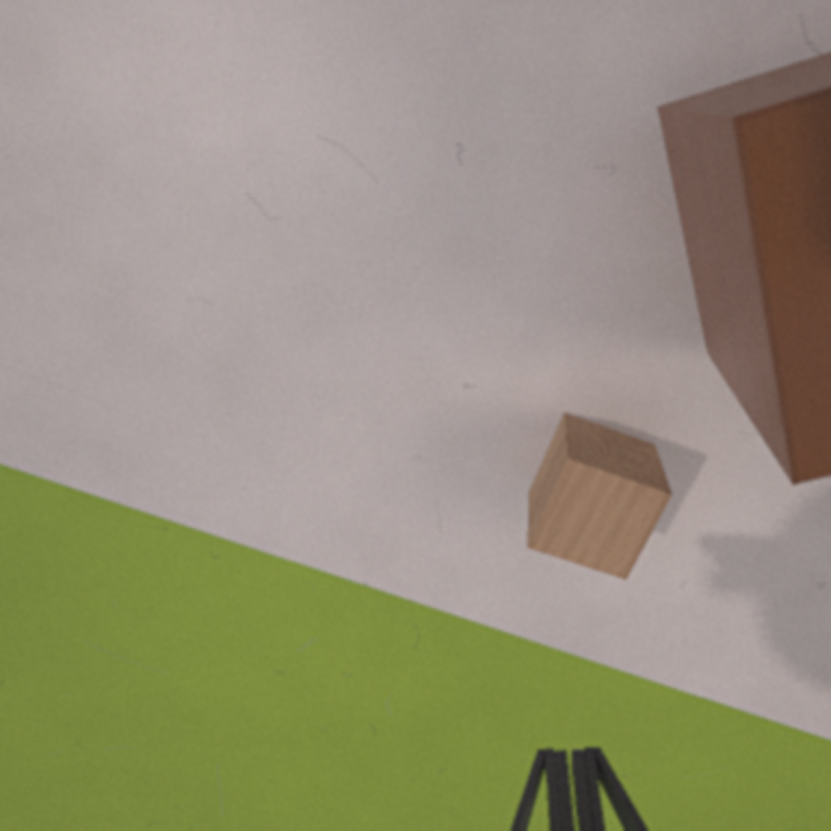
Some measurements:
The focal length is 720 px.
What's the left-right and up-down distance between where the gripper is pointing and the cube seen at x=596, y=496?
Right 1.1cm / up 1.8cm.
how far forward must the claw go to be level with the cube seen at x=596, y=496
5.6cm.
Please identify which of the spot at x=539, y=291 and the spot at x=669, y=53 is closest to the gripper fingertips.
The spot at x=539, y=291.
